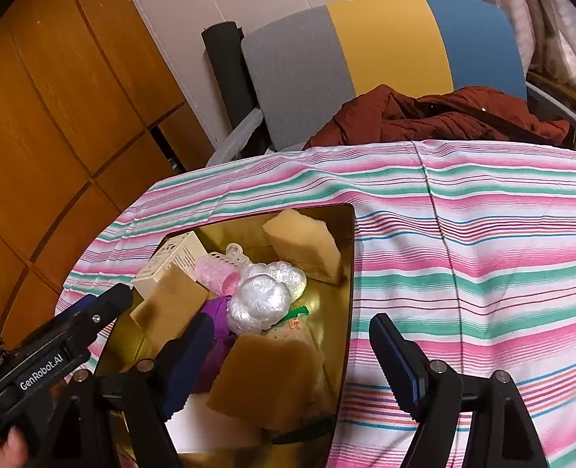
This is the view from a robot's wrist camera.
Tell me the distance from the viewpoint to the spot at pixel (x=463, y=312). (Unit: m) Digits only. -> 0.157
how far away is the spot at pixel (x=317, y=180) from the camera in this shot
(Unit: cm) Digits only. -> 34.4
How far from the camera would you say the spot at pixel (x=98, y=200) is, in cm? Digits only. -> 70.5
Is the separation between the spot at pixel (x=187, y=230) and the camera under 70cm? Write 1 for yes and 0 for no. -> 1
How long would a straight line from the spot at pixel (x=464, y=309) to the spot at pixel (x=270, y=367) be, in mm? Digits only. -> 161
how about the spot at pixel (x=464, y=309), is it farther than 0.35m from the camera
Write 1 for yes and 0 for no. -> 0
